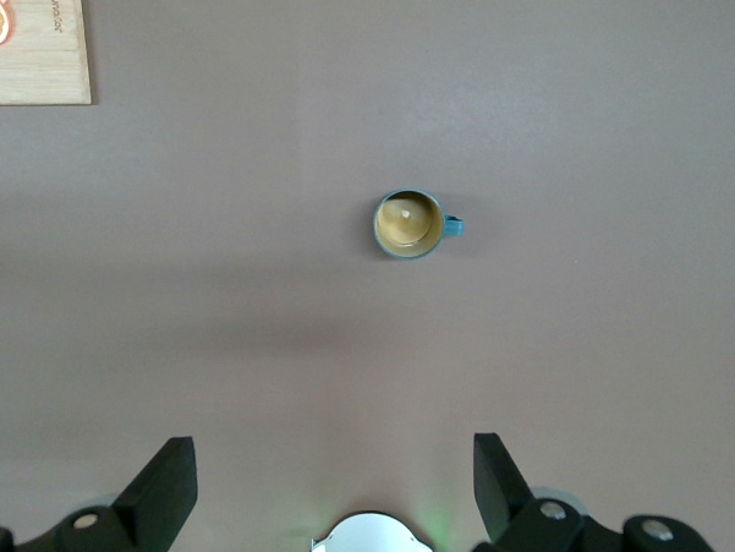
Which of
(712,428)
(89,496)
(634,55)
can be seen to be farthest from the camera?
(89,496)

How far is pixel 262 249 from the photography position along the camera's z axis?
2.139 ft

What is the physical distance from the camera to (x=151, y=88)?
0.613 metres

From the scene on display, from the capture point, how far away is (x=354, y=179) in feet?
2.060

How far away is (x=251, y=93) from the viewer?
0.610 meters

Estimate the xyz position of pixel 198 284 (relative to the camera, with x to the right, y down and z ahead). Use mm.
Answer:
(-238, 12, 666)

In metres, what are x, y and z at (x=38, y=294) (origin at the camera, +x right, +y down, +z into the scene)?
(-0.477, 0.027, 0.678)

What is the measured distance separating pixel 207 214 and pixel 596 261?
532 mm

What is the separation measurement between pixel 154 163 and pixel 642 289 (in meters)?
0.684

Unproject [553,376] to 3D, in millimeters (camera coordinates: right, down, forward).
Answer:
(264, 143, 673)

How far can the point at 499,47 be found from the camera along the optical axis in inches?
23.11

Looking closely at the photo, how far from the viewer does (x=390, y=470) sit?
2.343ft

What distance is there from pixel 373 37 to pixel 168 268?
415mm

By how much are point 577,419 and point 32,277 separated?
81.4cm

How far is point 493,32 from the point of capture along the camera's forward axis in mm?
584

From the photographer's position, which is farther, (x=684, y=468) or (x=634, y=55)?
(x=684, y=468)

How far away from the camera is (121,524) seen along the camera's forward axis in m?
0.109

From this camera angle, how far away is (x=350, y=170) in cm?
62.6

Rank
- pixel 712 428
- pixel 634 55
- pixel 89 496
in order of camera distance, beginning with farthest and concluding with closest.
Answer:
pixel 89 496
pixel 712 428
pixel 634 55

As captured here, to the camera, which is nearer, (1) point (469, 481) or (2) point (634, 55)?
(2) point (634, 55)

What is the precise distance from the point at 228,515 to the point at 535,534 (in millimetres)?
765

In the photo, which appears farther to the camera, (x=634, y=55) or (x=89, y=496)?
(x=89, y=496)

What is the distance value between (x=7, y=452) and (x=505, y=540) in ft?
2.944
